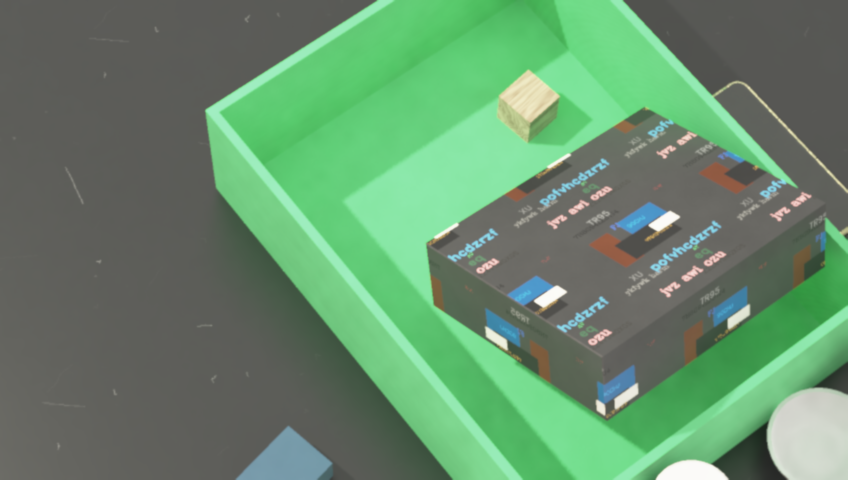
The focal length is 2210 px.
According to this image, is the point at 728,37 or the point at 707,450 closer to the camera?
the point at 707,450

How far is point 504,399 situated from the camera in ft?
5.309

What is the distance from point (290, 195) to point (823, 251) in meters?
0.409

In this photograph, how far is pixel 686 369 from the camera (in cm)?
163.2

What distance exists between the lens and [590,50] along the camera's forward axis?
67.57 inches

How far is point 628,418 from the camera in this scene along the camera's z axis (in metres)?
1.614

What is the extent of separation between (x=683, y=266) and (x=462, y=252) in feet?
0.501

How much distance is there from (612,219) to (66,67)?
0.477m

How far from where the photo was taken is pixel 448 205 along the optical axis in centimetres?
168.8

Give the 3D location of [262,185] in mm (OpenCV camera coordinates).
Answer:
(-115, -39, 1572)

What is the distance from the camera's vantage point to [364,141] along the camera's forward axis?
171.1cm

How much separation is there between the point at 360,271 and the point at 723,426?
30.6 centimetres

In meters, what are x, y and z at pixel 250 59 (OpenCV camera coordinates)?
(-0.137, -0.143, 1.746)

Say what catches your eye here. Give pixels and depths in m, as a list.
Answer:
- box (626, 259): 1.498 m

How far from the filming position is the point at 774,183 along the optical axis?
1.548 m

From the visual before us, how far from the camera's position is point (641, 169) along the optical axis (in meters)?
1.575

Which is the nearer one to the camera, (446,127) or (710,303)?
(710,303)

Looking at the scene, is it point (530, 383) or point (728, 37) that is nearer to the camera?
point (530, 383)
